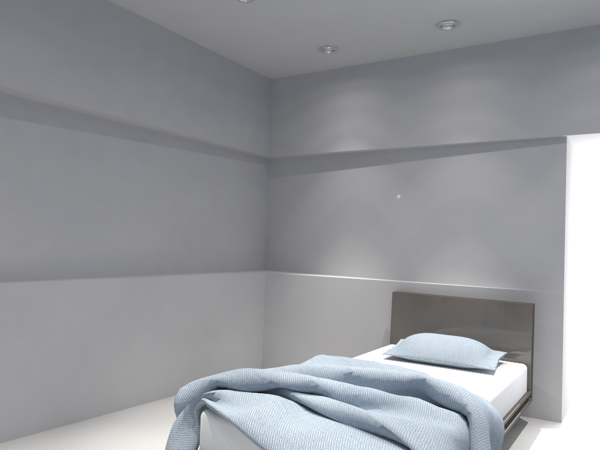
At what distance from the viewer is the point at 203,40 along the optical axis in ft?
13.4

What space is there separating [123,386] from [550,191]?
3287 millimetres

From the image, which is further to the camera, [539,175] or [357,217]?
[357,217]

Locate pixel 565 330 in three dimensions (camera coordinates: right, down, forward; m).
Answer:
(1.91, 0.76, 3.73)

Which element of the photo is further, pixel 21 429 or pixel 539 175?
pixel 539 175

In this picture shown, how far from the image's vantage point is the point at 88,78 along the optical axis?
3.32 metres

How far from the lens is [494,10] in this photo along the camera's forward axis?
341 centimetres

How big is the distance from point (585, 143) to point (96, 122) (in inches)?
139

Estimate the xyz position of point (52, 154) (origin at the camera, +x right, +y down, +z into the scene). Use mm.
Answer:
(-1562, -446, 3280)

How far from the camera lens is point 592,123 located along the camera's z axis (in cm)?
356

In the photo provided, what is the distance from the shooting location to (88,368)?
3358 millimetres

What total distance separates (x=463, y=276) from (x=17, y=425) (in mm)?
3164

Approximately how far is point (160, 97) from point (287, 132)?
1395 mm

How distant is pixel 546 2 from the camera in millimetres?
3262

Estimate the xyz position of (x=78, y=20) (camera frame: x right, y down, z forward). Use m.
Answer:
(-1.39, -1.28, 3.26)

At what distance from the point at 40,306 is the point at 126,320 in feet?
2.02

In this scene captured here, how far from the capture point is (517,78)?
3.83 metres

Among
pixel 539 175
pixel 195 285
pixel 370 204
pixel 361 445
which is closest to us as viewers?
pixel 361 445

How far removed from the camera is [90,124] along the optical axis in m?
3.50

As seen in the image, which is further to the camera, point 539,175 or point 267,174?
point 267,174

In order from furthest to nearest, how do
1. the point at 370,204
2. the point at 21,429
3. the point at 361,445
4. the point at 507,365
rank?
the point at 370,204
the point at 507,365
the point at 21,429
the point at 361,445

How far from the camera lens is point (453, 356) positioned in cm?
329

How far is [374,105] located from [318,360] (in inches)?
91.0
